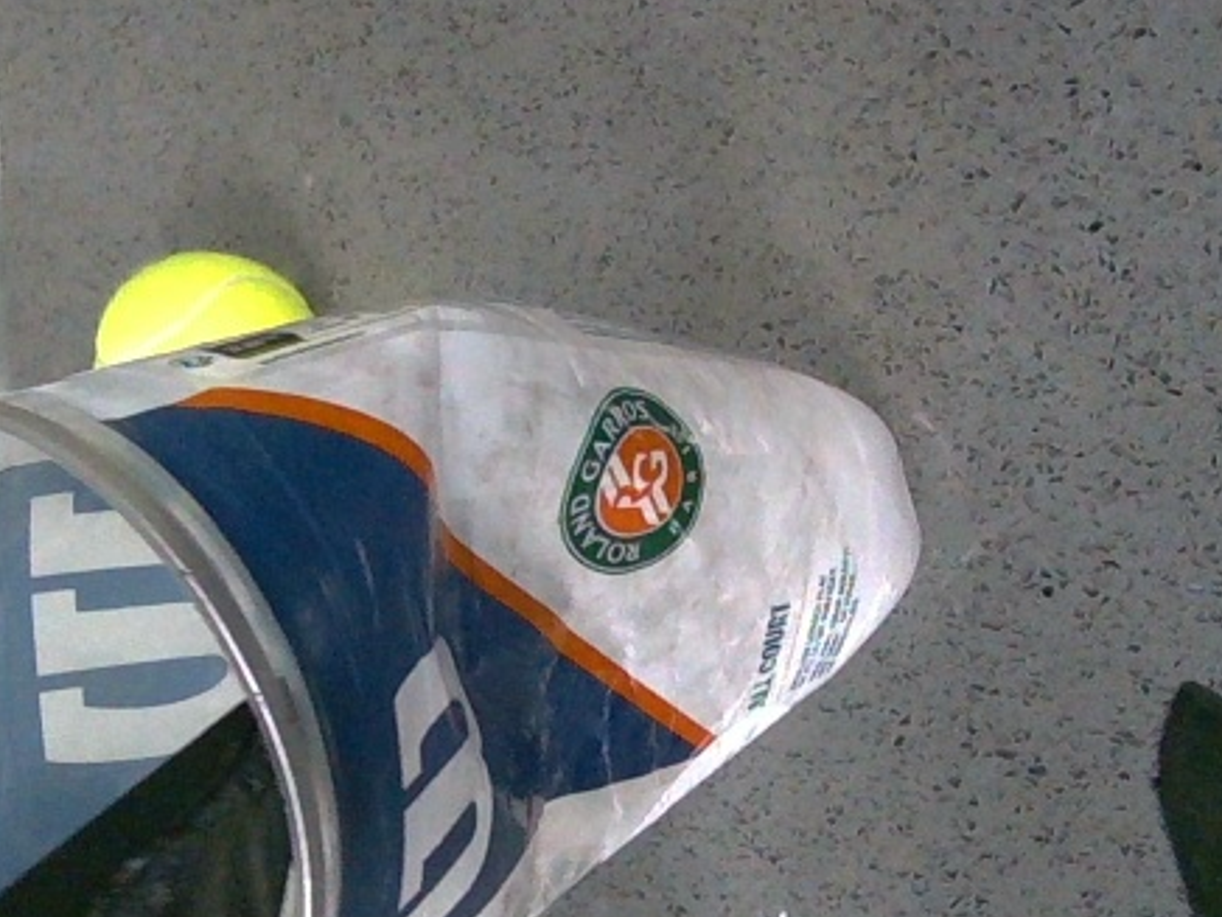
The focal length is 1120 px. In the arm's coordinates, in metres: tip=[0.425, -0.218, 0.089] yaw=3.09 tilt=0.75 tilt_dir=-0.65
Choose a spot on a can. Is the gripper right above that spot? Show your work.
Can: pixel (514, 562)
Going straight down, the gripper lands at: (1146, 520)
Gap right in the picture ≈ -0.040 m
Gap up in the picture ≈ 0.008 m (measured in the arm's xy plane; from this camera angle, the point appears below the landing spot)
Picture right, in the arm's axes = (cos(yaw), sin(yaw)) = (cos(3.09), sin(3.09)) = (-0.999, 0.052)
Picture up, in the arm's axes = (-sin(yaw), cos(yaw)) = (-0.052, -0.999)
Move = gap right × picture right + gap up × picture up = -0.040 × (-0.999, 0.052) + 0.008 × (-0.052, -0.999) = (0.040, -0.010) m
Target = tip + move = (0.425, -0.218) + (0.040, -0.010) = (0.465, -0.228) m
Distance to move = √(0.040² + (-0.010)²) = 0.041 m
Lined up (within 0.02 m)? 0.041 ≥ 0.02, so no
